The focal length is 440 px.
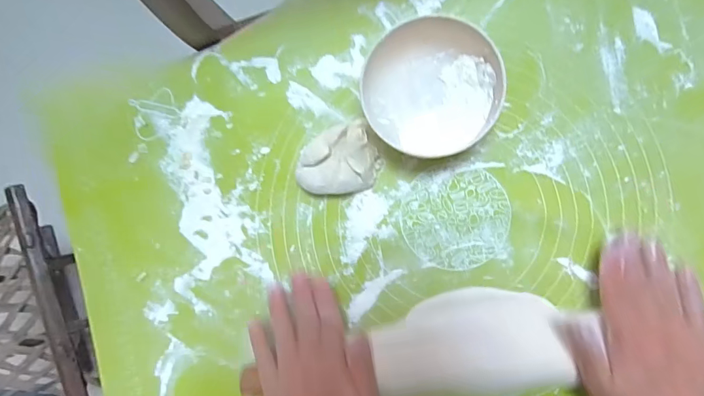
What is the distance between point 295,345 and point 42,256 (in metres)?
0.465

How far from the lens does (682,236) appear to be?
1.188 ft

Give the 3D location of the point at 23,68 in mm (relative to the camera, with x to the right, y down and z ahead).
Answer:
(-959, -377, 1284)

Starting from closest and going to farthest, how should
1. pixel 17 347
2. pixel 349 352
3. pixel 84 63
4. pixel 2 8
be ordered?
pixel 349 352 < pixel 17 347 < pixel 2 8 < pixel 84 63

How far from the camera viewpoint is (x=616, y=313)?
13.10 inches

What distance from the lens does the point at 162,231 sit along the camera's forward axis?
0.415 meters

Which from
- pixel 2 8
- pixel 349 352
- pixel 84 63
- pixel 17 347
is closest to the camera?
pixel 349 352

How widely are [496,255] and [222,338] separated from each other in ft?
0.836

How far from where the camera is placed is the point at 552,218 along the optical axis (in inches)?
14.79

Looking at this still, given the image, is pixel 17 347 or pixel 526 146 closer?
pixel 526 146

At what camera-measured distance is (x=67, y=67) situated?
1.383m

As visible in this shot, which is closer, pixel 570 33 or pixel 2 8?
pixel 570 33

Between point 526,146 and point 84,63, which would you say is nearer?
point 526,146

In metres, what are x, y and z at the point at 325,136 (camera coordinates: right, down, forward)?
(-0.022, -0.051, 0.364)

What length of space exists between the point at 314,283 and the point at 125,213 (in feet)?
0.661

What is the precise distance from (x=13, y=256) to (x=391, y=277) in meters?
0.555

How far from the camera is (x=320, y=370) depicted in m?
0.339

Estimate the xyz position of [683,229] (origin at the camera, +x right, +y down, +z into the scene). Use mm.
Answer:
(273, 26, 363)

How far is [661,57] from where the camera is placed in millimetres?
372

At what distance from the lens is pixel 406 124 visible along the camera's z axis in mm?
383

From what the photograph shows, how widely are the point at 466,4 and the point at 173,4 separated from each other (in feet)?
0.849

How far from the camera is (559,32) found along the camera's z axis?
38.5cm

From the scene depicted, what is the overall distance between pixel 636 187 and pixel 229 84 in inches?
14.45
